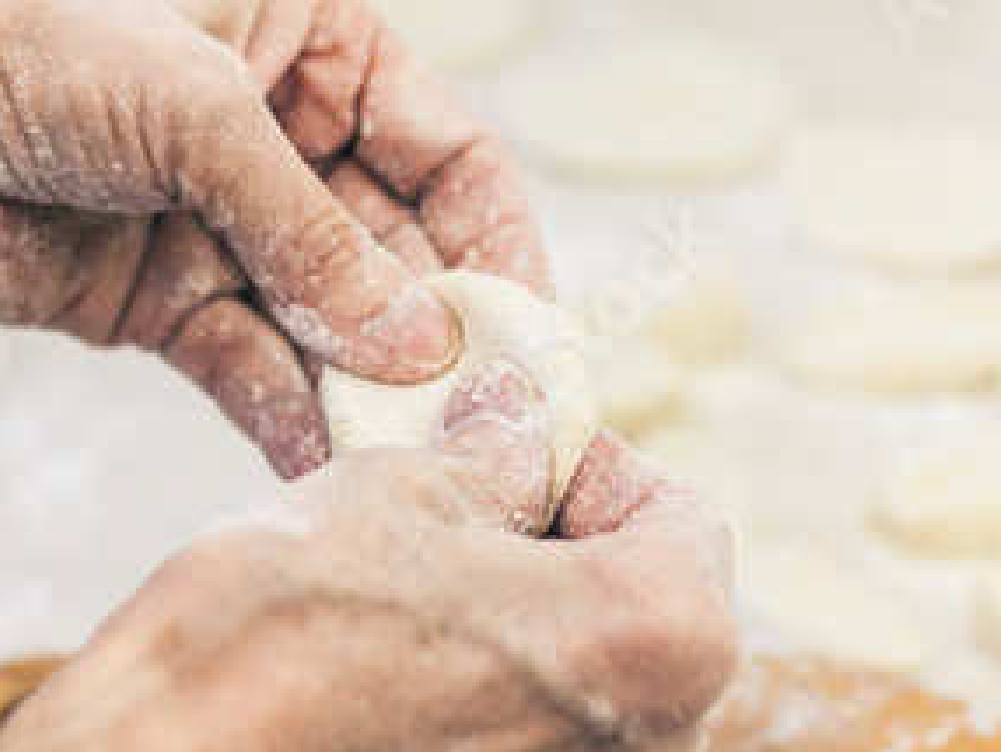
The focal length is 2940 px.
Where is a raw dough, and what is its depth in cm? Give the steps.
Pixel: (652, 113)
Edge pixels: (509, 117), (792, 103)
Apparent size = sqrt((792 - 509)^2 + (117 - 103)^2) = 283 px
True size: about 8.0 cm
Distance from the camera = focal length * true size / apparent size = 2940 * 8.0 / 283 = 83.1 cm
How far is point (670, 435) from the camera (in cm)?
70.7
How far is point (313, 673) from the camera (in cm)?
41.6
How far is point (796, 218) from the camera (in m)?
0.794
